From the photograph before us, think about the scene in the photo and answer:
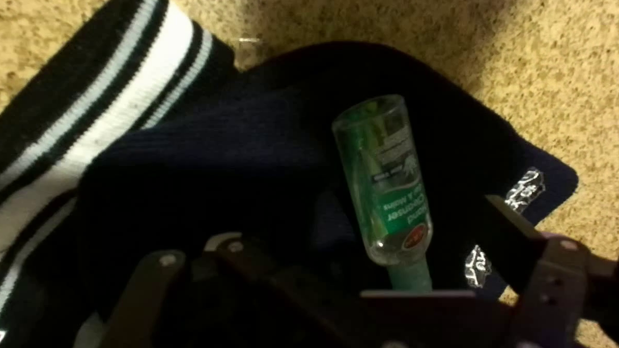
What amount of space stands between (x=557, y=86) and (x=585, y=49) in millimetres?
29

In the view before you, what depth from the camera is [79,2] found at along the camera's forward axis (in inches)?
6.66

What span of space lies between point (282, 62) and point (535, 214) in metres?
0.183

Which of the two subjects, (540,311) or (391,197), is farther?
(391,197)

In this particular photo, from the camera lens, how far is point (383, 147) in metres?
0.176

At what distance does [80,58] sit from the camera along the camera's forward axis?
152 millimetres

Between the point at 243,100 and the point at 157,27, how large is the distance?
0.044 meters

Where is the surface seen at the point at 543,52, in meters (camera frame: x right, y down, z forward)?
(0.147, -0.077, 0.242)

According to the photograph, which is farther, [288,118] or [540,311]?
[288,118]

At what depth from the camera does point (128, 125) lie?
6.28 inches

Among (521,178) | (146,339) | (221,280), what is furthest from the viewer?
(521,178)

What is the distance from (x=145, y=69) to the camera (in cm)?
15.3

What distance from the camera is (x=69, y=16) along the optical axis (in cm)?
17.0

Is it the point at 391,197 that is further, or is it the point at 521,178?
the point at 521,178

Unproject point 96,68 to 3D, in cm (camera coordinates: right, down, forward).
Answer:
(-8.4, -4.2, 14.9)

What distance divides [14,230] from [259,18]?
0.489ft

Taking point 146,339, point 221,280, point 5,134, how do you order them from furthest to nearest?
1. point 5,134
2. point 221,280
3. point 146,339

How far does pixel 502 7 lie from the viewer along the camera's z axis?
8.88 inches

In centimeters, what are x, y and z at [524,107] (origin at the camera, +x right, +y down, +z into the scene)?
(14.0, -4.3, 24.9)

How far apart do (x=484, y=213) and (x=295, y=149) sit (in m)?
0.083

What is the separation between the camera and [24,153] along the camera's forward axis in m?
0.154

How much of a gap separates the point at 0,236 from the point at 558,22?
0.323 m

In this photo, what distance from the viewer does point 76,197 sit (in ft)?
0.530
